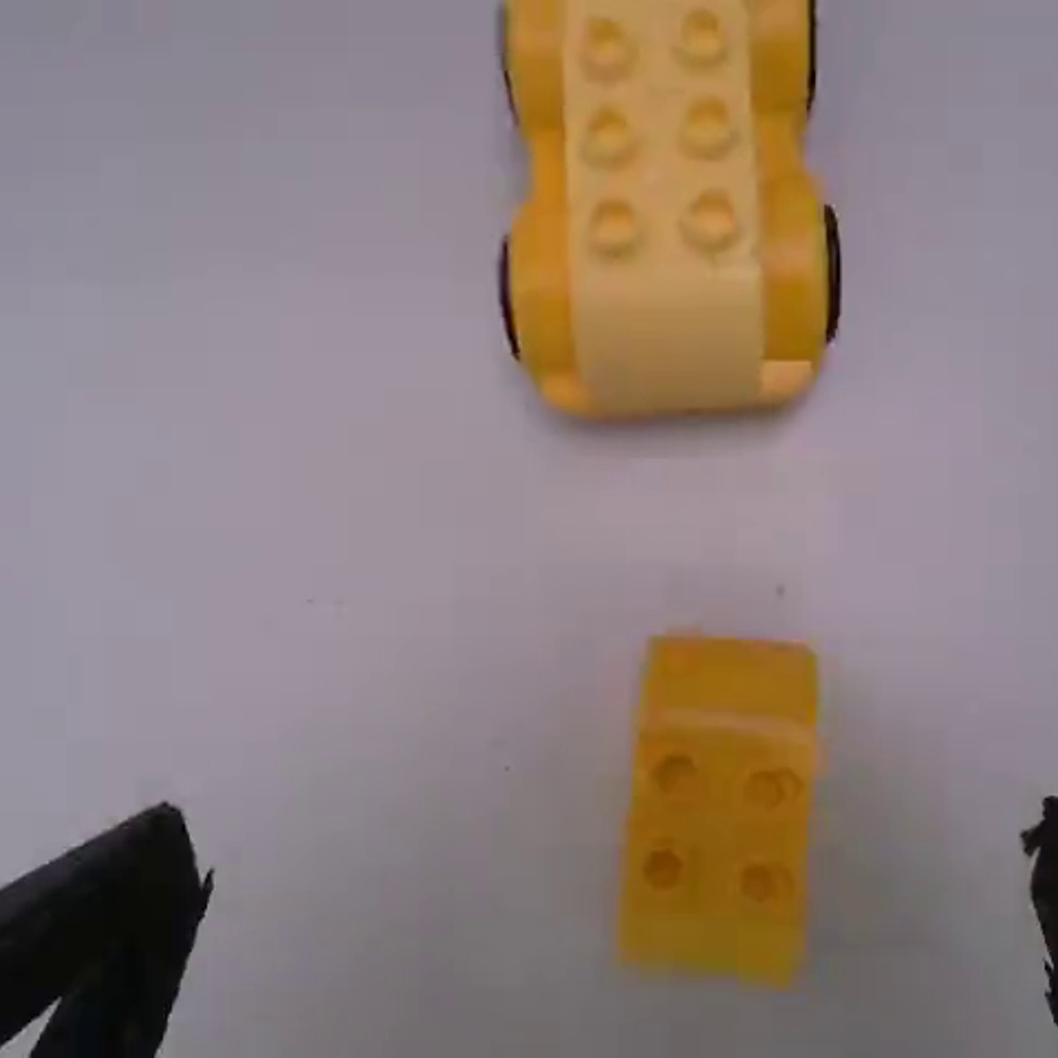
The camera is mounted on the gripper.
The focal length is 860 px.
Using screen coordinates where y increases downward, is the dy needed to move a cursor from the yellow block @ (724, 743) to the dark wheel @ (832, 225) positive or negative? Negative.
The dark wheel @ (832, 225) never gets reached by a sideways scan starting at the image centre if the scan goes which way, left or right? Left.
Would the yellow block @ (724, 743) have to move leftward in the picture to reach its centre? Yes.
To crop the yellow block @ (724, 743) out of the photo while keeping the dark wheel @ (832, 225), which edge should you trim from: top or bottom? Bottom.
